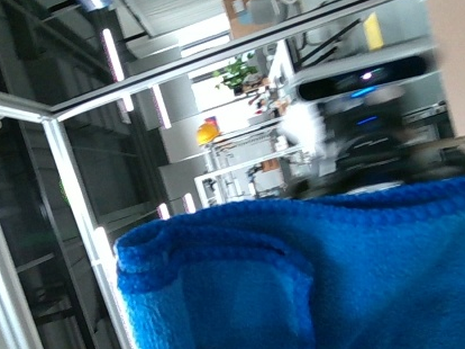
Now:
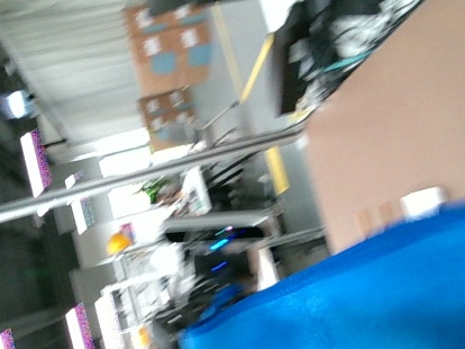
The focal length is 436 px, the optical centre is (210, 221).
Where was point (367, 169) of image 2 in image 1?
out of view
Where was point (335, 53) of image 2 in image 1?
out of view
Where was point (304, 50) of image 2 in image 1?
out of view
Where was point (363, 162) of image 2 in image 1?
out of view
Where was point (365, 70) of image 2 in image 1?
out of view
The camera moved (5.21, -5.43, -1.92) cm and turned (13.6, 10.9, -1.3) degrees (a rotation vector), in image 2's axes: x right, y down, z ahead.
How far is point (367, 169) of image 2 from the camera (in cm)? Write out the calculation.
Match in image 1: out of view, so can't triangulate
Estimated depth ≈ 107.5 cm
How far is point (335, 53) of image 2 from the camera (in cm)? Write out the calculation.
Match in image 1: out of view, so can't triangulate
Estimated depth ≈ 104.9 cm
